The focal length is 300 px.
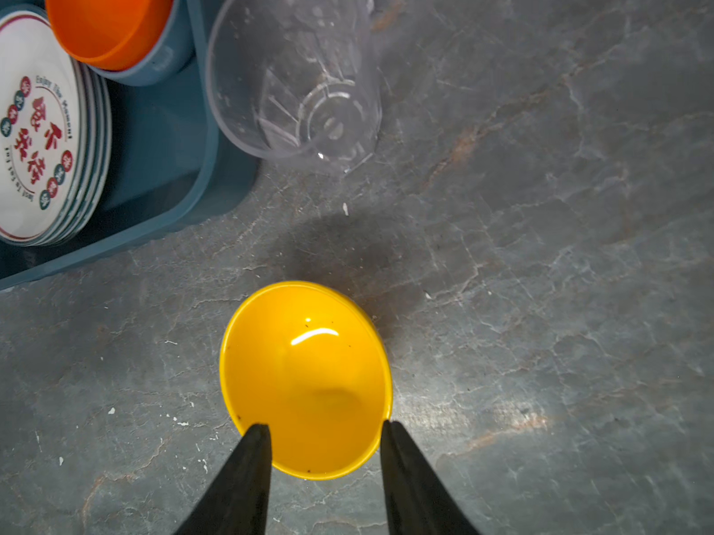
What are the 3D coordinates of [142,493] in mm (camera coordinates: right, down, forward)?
(-224, 221, 289)

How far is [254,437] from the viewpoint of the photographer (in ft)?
0.268

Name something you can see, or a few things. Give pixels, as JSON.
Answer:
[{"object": "dark teal plastic bin", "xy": [206, 138]}]

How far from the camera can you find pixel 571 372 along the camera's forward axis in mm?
197

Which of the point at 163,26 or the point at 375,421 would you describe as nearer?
the point at 375,421

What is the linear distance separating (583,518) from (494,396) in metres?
0.080

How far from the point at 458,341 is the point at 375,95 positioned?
168 millimetres

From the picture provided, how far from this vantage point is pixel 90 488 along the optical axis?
0.309 metres

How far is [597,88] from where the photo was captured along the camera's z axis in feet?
0.608

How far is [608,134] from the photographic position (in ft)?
0.609

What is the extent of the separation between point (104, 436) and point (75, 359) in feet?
0.285

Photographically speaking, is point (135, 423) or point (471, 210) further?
point (135, 423)

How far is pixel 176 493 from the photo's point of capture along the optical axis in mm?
278

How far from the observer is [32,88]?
0.253 metres

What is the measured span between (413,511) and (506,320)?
0.524 feet

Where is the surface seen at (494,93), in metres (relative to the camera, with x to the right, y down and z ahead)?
(0.084, -0.101, 0.196)

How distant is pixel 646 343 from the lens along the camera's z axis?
18.8 centimetres

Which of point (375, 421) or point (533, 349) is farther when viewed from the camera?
point (533, 349)
